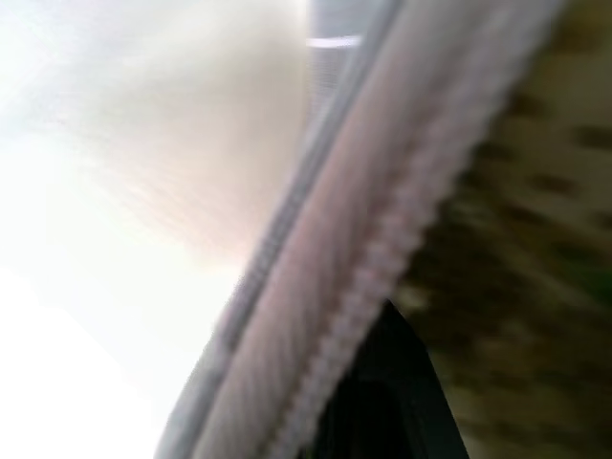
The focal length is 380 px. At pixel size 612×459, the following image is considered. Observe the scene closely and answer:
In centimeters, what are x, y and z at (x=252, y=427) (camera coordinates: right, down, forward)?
(-0.9, 3.6, 6.8)

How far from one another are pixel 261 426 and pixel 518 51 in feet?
0.297

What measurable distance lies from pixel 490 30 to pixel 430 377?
6.9cm

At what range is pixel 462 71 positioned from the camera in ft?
0.255

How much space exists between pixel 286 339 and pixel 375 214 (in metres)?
0.031

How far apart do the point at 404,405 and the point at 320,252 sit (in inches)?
1.27

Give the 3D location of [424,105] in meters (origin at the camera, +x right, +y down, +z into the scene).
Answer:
(0.025, -0.025, 0.077)

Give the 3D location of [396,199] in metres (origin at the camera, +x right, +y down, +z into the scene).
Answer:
(0.020, -0.006, 0.079)

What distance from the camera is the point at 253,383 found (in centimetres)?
7.3

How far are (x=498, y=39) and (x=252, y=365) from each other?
0.083 m

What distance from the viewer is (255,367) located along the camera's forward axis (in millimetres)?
75

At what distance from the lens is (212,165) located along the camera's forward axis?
9.8cm

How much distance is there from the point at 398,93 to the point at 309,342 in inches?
2.11

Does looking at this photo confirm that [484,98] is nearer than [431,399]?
No

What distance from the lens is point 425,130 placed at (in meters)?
0.078

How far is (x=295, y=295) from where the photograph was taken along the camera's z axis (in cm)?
7.6

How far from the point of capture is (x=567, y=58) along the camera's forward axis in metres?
0.076

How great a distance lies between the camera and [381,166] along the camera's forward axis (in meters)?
0.077

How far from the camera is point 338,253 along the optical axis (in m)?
0.076
